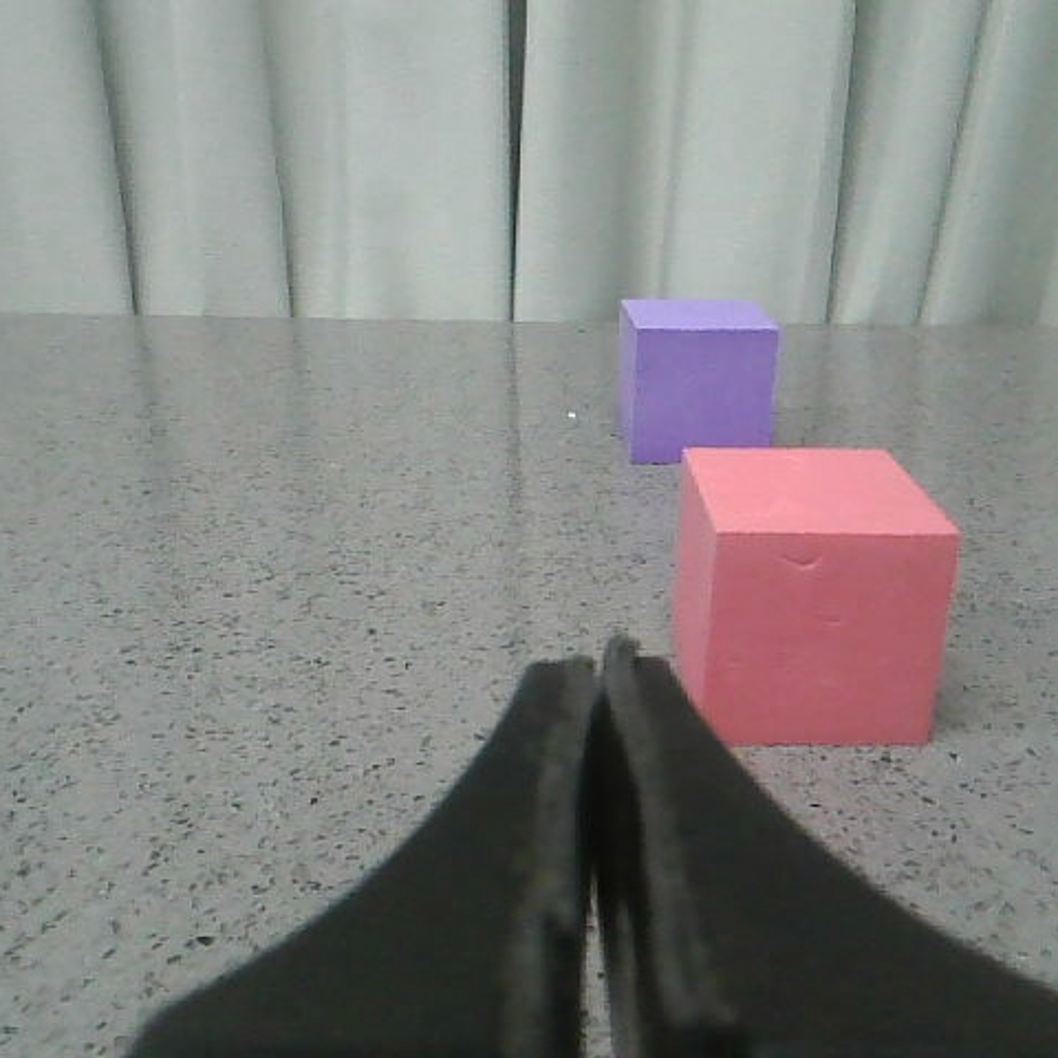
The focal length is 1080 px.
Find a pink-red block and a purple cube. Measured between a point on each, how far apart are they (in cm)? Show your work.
Pink-red block: pixel (816, 556), depth ≈ 25.9 cm
Purple cube: pixel (697, 358), depth ≈ 45.6 cm
Offset across the image ≈ 7.0 cm
Depth offset = 45.6 − 25.9 = 19.7 cm
Total distance = √(offset across the image² + depth offset²) = √(7.0² + 19.7²) = 20.9 cm
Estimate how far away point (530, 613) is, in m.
0.341
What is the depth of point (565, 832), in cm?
8.4
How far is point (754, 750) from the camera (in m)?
0.278
